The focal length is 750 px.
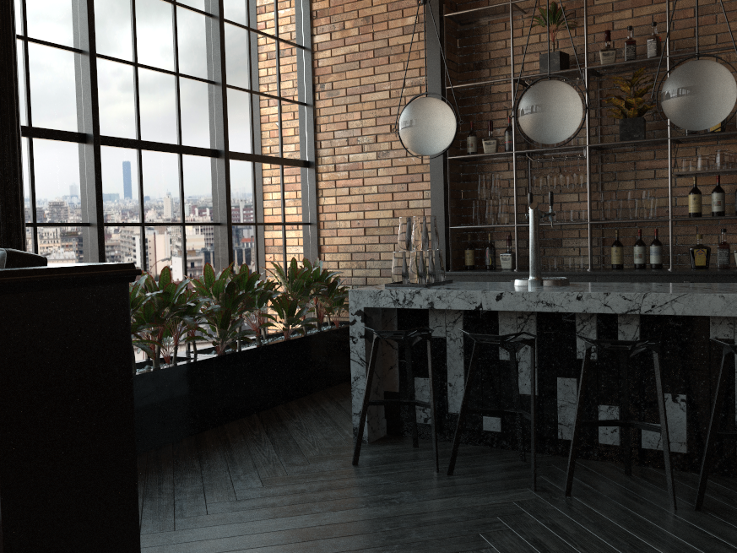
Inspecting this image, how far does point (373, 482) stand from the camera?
368 cm

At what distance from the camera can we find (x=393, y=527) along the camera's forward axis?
3.12 metres

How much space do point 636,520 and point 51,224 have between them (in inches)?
138

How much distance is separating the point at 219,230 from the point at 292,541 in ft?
10.5

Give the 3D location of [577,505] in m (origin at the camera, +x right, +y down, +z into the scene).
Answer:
(0.92, 1.00, 3.31)

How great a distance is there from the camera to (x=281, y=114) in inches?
252

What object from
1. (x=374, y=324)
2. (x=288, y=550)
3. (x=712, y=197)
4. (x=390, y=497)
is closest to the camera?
(x=288, y=550)

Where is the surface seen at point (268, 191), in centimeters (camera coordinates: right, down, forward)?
(-84, -71, 625)

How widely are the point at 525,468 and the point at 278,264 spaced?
268 centimetres

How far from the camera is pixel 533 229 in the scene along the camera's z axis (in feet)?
13.6

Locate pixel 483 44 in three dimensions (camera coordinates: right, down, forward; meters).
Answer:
(0.97, -1.96, 6.31)

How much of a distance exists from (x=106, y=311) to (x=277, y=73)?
466 cm

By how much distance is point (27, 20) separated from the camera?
14.0 feet

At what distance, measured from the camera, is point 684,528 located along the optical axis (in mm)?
3031

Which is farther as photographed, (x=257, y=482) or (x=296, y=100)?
(x=296, y=100)

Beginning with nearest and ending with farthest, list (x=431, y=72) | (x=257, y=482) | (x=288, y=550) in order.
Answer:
(x=288, y=550) < (x=257, y=482) < (x=431, y=72)

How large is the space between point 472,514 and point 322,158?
4.13 m

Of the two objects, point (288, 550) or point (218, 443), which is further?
point (218, 443)

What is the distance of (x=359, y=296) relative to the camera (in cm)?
433

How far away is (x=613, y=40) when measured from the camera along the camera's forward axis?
19.0 ft

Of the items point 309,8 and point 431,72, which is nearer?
point 431,72

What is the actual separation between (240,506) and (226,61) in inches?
144

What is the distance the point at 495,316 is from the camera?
13.6 ft
